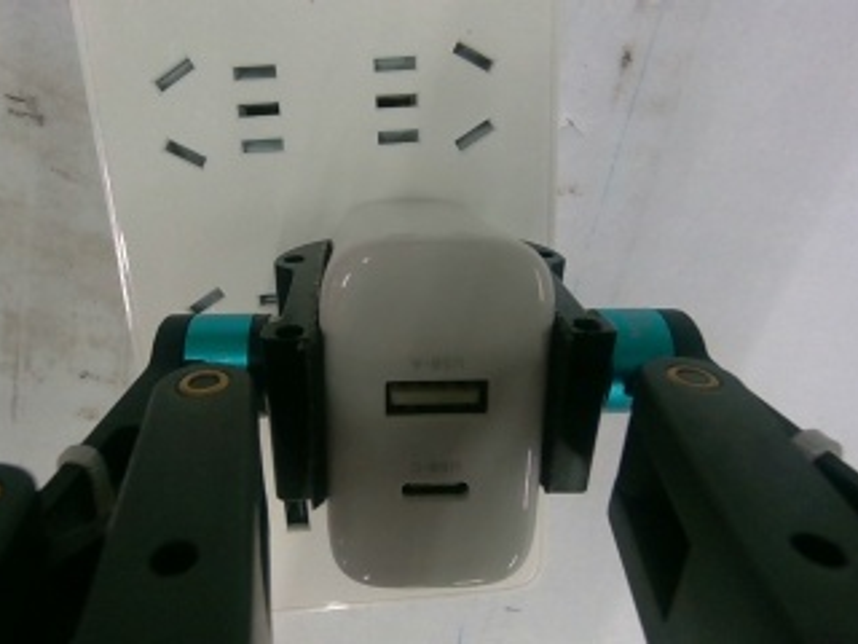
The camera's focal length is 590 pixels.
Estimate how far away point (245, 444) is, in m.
0.065
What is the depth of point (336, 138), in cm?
10.8
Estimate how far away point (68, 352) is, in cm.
14.7
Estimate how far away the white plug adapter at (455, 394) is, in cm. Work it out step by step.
True size ≈ 3.2 cm
Edges: (328, 394), (542, 394)
Size in pixels = 542 - 328 = 214 px
Distance from the camera = focal length * true size / size in pixels = 590 * 3.2 / 214 = 8.8 cm
